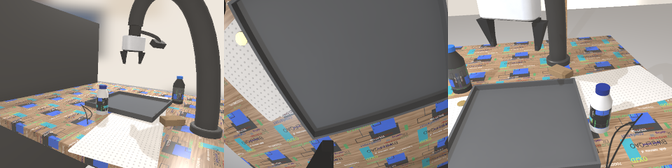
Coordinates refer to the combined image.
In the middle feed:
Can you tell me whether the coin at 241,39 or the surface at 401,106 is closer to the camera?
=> The coin at 241,39
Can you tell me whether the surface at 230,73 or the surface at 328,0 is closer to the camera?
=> The surface at 328,0
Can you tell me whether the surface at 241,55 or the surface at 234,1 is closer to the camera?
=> The surface at 234,1
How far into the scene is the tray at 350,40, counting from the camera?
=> 27.1cm
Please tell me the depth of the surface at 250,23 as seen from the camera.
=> 25.4cm
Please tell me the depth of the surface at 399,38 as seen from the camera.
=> 26.6cm
